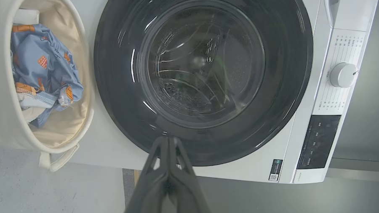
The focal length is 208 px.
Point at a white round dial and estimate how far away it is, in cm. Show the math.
Pixel: (342, 75)
Opposite edges: (338, 86), (347, 63)
Size in pixels = √((347 − 338)² + (86 − 63)²) = 25 px
Actual size ≈ 5.0 cm
Distance from the camera = focal length × actual size / size in pixels = 208 × 5.0 / 25 = 41.6 cm
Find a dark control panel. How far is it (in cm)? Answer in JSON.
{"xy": [316, 141], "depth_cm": 49.8}
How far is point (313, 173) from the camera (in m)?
0.532
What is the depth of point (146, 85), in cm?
53.1
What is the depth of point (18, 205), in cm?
58.4
